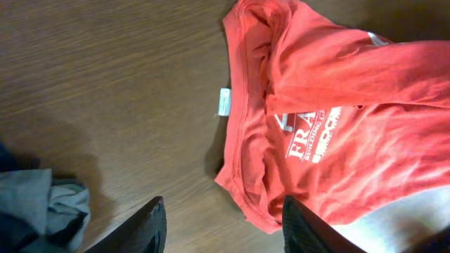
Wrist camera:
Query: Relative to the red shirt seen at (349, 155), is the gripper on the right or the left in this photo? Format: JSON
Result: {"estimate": "left"}
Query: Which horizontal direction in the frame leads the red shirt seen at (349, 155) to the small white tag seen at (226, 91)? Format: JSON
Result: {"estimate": "left"}
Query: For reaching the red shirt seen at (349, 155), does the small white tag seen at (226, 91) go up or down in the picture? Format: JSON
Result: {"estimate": "down"}
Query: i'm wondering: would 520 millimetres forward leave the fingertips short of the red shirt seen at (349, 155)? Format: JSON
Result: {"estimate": false}
